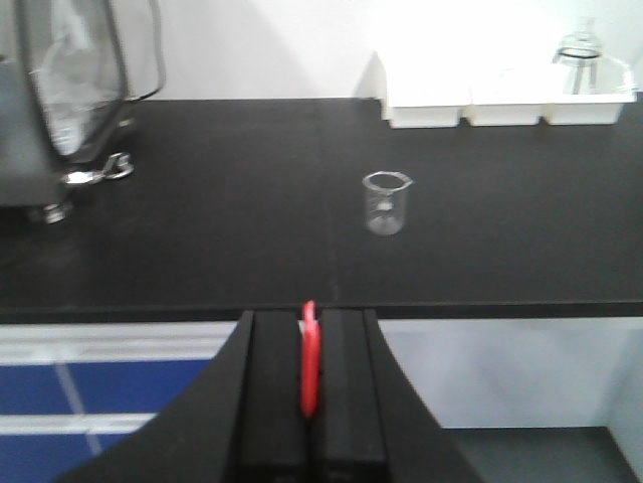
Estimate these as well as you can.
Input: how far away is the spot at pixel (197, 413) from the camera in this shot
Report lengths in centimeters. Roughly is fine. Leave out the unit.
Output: 8
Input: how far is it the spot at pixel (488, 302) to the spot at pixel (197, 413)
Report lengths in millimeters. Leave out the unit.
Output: 519
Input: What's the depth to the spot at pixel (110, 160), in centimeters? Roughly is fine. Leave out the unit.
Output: 86
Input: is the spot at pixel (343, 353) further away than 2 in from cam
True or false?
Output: true
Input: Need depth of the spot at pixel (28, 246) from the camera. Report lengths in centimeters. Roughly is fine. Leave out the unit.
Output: 66
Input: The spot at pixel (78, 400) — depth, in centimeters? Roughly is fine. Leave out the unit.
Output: 67
